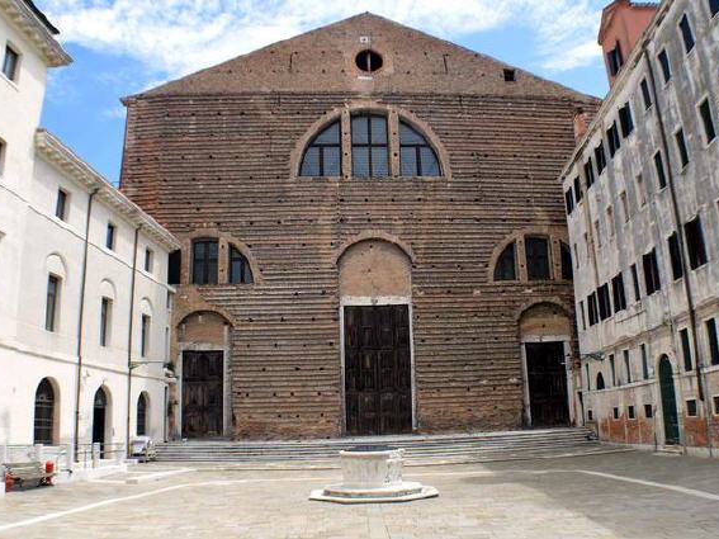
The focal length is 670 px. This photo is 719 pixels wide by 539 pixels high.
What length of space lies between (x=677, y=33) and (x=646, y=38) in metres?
1.44

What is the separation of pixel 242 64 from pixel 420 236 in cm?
978

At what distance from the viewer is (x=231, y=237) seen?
2423 centimetres

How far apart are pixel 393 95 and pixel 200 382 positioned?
12885 millimetres

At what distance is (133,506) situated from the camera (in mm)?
10463

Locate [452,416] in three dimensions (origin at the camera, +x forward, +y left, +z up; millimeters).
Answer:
(22931, -3168, -5029)

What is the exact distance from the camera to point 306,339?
2335 cm

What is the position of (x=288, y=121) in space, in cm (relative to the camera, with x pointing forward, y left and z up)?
(2549, 268, 562)

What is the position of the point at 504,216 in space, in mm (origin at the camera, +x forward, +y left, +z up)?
(24860, -5370, 1979)

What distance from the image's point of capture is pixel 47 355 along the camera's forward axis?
15.6 meters

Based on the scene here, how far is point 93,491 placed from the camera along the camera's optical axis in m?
12.7

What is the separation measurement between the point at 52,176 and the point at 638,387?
16131 millimetres

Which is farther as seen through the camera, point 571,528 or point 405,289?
point 405,289

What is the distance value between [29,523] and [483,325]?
56.9ft

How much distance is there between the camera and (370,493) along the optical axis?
33.0 ft

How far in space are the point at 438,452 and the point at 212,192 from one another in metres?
12.4

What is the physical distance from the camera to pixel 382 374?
2346 cm

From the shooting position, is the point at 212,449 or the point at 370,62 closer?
the point at 212,449

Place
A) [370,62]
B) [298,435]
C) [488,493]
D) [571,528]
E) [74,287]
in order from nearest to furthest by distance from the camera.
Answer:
[571,528] < [488,493] < [74,287] < [298,435] < [370,62]

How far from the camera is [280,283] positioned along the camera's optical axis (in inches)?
941

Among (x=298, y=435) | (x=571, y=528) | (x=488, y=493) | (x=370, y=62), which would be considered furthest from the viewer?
(x=370, y=62)

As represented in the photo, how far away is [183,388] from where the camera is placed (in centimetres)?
2322

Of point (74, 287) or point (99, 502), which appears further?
point (74, 287)
